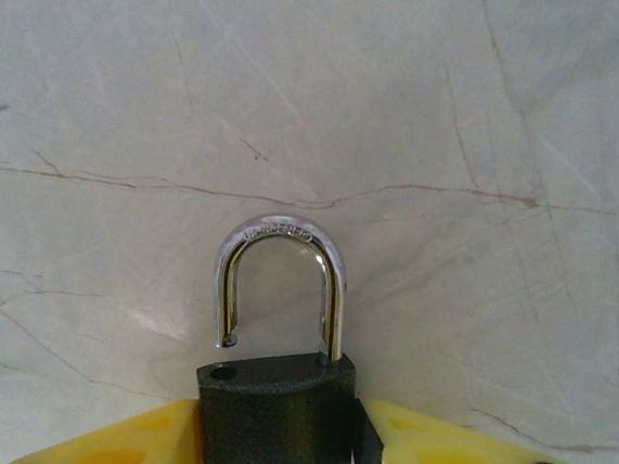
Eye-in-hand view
Q: In which vertical direction, as seen in the image, should the gripper move to get closer to the shackle?
A: Up.
Q: To put the shackle at the lock, which way in the frame must it move? Answer with up or down.
A: Down.
